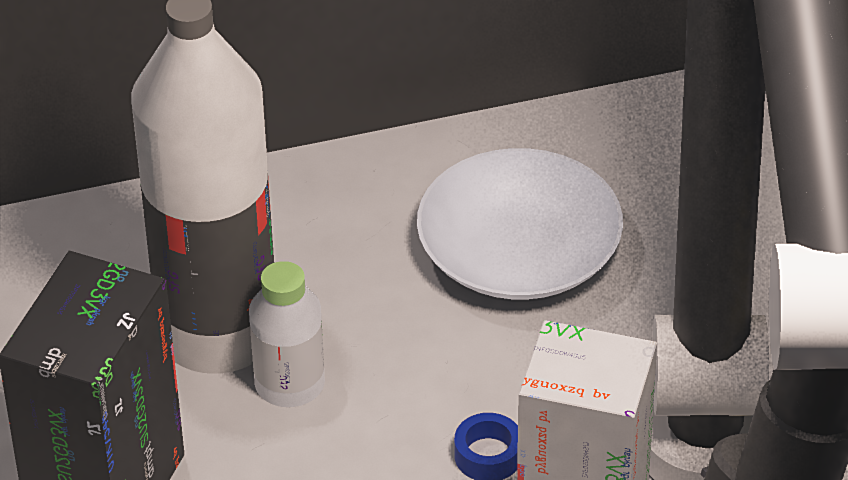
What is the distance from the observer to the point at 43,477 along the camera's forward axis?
2.058 m

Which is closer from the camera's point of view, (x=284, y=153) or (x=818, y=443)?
(x=818, y=443)

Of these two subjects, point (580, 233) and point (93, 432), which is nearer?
point (93, 432)

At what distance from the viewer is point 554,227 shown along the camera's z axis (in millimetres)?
2302

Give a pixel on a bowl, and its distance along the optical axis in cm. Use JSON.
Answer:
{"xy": [519, 223], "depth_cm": 230.5}

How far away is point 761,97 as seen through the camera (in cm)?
194.8

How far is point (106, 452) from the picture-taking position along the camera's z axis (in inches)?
79.12

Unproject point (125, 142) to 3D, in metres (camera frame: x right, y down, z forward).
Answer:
(-0.224, -0.073, 2.320)

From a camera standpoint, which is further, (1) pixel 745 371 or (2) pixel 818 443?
(1) pixel 745 371

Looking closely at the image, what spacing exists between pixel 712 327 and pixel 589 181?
0.292 m

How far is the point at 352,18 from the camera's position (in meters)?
2.294

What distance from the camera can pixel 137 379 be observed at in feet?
6.653

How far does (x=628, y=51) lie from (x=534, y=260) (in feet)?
0.702

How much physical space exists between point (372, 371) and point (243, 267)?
134mm

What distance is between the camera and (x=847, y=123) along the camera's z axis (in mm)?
1671

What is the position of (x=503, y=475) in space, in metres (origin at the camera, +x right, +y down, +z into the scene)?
(0.055, 0.163, 2.135)

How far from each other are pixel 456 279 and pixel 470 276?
0.036 m

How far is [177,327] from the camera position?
2.186 metres
